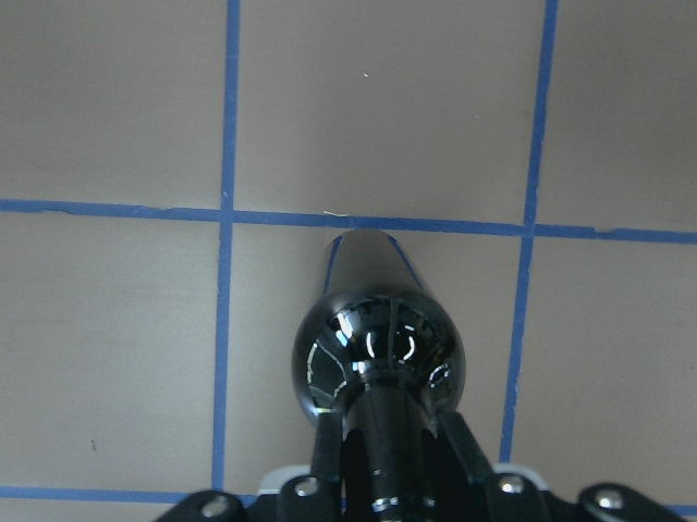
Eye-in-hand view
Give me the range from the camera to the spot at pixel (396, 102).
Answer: 0.390 m
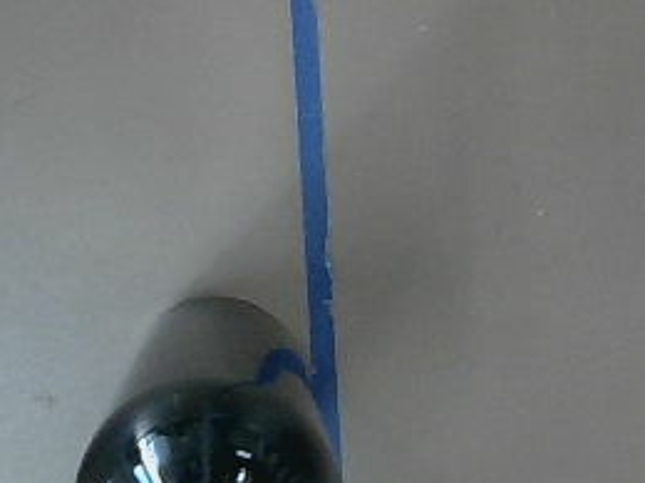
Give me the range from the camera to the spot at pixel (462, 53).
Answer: 0.438 m
